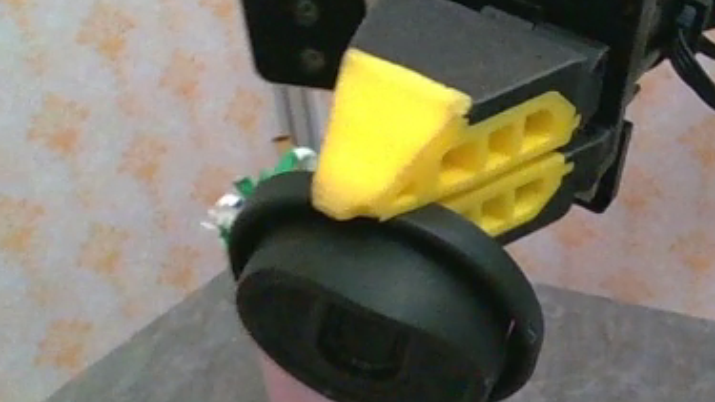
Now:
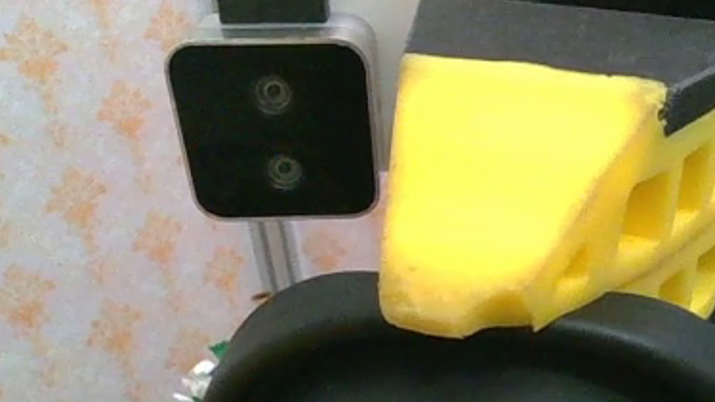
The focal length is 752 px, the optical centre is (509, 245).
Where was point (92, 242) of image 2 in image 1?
[121, 76]
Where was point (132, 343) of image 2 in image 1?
[159, 174]
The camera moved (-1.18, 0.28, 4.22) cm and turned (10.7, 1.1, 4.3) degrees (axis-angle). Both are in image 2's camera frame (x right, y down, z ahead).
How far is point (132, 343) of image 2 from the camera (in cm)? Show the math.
Match in image 1: (159, 174)
Lens distortion: small
With the camera's turn undone = (159, 174) rotated by (-10.7, -1.1, -4.3) degrees = (141, 342)
Shift in x = 141 - 132 = 9 px, too small to triangulate
Depth by eye: about 70.0 cm
